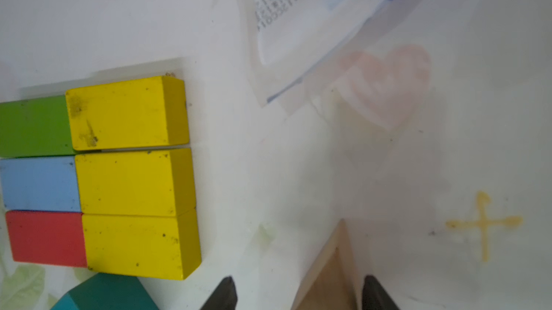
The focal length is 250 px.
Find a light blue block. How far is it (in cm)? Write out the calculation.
Pixel: (40, 182)
Endpoints: (38, 157), (40, 210)
Size in pixels = √((40 - 38)² + (210 - 157)²) = 53 px
Actual size ≈ 3.0 cm
Depth = focal length · actual size / size in pixels = 250 · 3.0 / 53 = 14.2 cm
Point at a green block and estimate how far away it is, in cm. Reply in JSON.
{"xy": [30, 123], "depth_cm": 13.9}
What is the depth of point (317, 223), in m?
0.118
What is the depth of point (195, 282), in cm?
14.0
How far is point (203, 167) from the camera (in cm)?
13.0
